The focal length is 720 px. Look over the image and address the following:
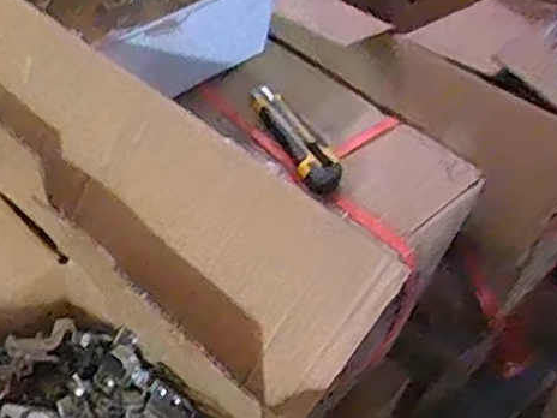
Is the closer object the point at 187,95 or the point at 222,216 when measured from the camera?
the point at 222,216

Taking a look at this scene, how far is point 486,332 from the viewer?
0.961 meters

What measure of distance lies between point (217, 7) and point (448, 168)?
0.936 feet

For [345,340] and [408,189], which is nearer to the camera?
[345,340]

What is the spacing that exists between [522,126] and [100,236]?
452 millimetres

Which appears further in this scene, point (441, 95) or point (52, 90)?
point (441, 95)

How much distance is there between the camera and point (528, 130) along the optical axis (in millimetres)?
783

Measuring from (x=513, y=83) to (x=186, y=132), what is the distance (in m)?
0.433

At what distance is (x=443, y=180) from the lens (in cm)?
73.0

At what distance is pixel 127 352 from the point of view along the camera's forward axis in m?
0.585

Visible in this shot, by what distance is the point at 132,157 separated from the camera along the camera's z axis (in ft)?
1.770

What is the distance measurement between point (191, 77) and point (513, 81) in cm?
34.0

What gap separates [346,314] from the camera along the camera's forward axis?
0.482 metres

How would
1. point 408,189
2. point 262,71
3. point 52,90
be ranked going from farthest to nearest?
point 262,71 > point 408,189 > point 52,90

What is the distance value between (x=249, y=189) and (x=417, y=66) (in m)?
0.369

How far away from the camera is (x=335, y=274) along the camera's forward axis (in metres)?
0.487

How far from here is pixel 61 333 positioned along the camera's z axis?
22.88 inches

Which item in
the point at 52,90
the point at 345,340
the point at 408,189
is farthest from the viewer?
the point at 408,189

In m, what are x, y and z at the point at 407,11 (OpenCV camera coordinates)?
(0.189, -0.299, 1.176)

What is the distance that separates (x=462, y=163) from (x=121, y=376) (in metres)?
0.393

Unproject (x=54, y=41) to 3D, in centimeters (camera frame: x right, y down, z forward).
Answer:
(-17.7, -13.2, 55.6)

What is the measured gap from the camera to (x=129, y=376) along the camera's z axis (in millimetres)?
584

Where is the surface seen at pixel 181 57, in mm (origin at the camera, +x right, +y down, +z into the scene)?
(-98, -149, 714)
